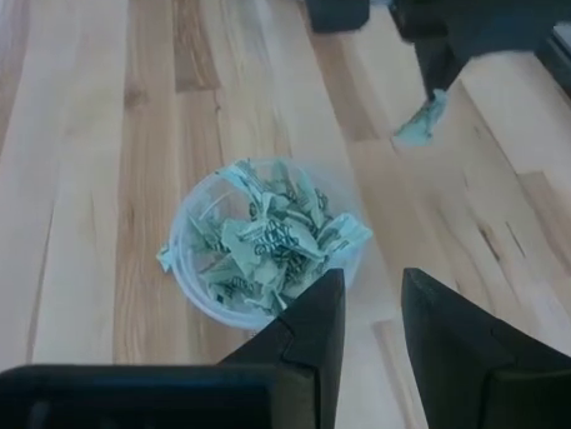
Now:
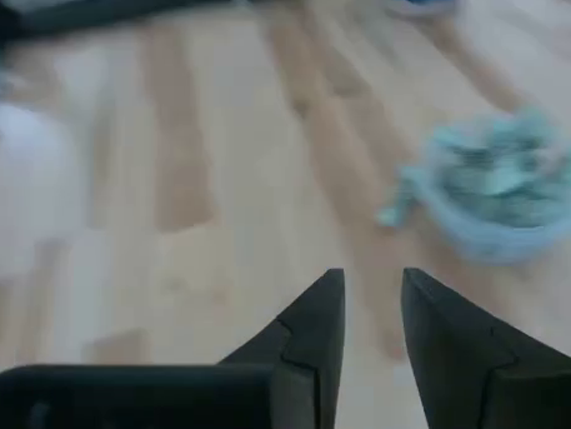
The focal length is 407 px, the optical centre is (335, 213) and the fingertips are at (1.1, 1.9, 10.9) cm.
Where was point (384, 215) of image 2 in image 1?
[166, 255]
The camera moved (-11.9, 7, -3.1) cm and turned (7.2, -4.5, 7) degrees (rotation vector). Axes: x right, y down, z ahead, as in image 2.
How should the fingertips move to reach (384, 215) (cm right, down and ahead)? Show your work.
Match in image 1: (166, 255)
Lens distortion: small
With the camera's turn undone = (166, 255) rotated by (-7.2, 4.5, -7) degrees = (208, 324)
Shift in x = 208 - 384 = -176 px
Pixels from centre = 208 - 335 = -127 px
Depth = (focal length * move right - pixels from centre * move ahead) / shift = (407 * (-11.9) - (-127) * (-3.1)) / (-176) = (-4843.3 - 393.7) / (-176) = -5237 / (-176) = 29.8 cm
Right of the camera = (x - centre x) * depth / focal length = (384 - 335) * 29.8 / 407 = 3.6 cm
Down from the camera = (y - centre y) * depth / focal length = (215 - 213) * 29.8 / 407 = 0.1 cm
Offset = (right, down, depth) - fingertips = (3.6, 0.1, 29.8) - (1.1, 1.9, 10.9) = (2.5, -1.8, 18.9) cm
Between the fingers? no
